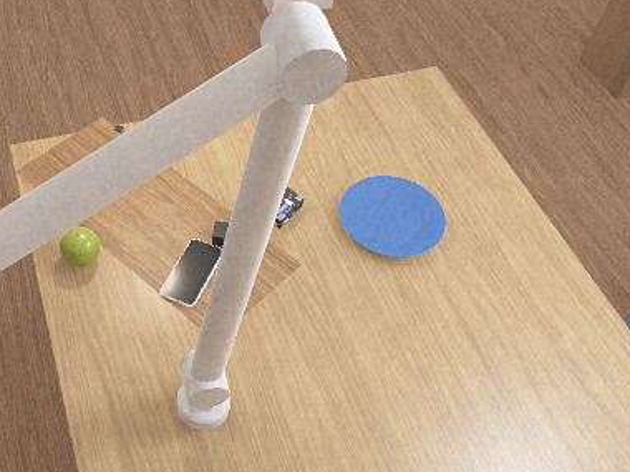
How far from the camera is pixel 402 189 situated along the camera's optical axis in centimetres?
172.1

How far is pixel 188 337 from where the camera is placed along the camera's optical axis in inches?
56.10

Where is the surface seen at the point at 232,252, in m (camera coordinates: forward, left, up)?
(0.982, 0.107, -0.021)

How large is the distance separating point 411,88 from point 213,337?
105.4 centimetres

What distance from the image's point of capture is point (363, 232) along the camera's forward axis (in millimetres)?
1633

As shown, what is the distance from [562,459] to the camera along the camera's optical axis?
138.2 centimetres

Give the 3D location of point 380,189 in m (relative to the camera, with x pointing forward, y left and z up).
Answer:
(1.715, -0.138, 0.101)

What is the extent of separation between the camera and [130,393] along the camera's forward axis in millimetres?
1336

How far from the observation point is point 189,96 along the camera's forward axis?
0.756 meters

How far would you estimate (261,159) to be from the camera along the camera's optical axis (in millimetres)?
859

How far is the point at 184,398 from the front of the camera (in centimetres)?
130.8

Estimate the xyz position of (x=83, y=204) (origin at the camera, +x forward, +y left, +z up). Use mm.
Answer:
(748, 232, 32)

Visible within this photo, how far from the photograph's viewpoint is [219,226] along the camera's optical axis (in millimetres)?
1561

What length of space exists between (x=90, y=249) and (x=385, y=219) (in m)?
0.625
